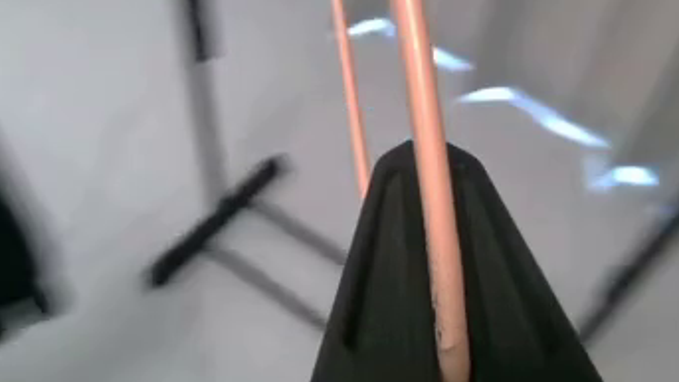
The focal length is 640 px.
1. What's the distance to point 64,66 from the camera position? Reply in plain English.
The depth is 5.4 ft.
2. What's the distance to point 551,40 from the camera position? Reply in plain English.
The depth is 4.9 ft.
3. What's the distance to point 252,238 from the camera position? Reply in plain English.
The depth is 4.5 ft.
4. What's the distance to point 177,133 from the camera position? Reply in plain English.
The depth is 5.0 ft.
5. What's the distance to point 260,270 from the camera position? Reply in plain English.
The depth is 4.4 ft.
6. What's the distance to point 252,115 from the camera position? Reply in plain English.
The depth is 5.2 ft.
